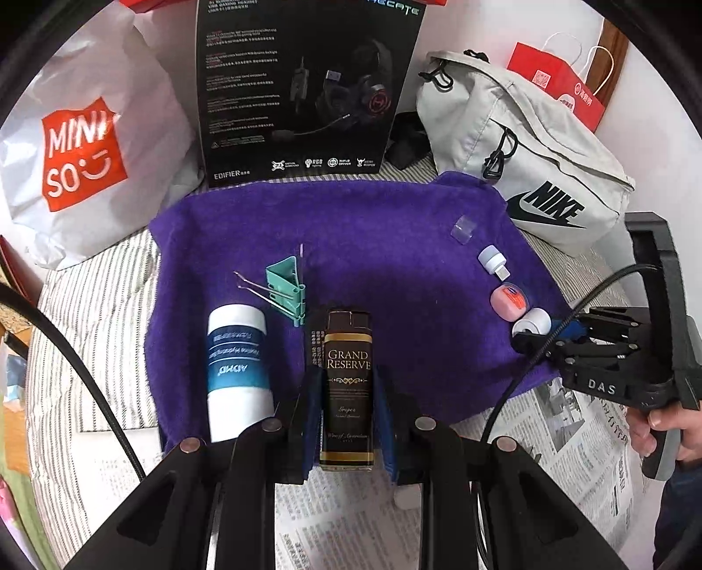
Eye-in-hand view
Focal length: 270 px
**Which is closer to where the photo was taken from, the spot at pixel (479, 452) or the spot at pixel (483, 322)?**
spot at pixel (479, 452)

**distance from camera to the spot at pixel (313, 408)? Use cm. Digits only.**
9.1

**What depth would a depth sensor at the camera report for the spot at pixel (125, 382)? Use cm. Digits only.**
13.9

